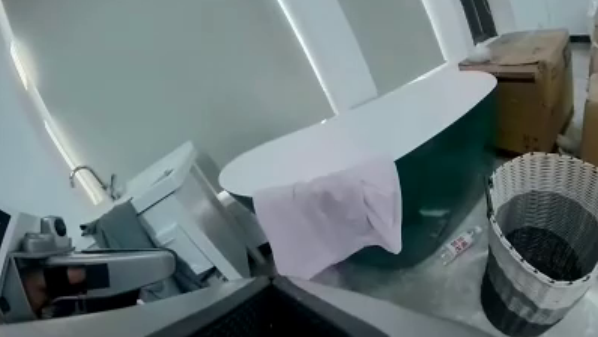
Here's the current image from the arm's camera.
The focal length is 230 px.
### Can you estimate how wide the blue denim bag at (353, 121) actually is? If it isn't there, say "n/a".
n/a

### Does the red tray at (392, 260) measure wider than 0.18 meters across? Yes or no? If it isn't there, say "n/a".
n/a

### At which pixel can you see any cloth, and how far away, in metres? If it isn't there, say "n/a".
(334, 212), 0.495 meters

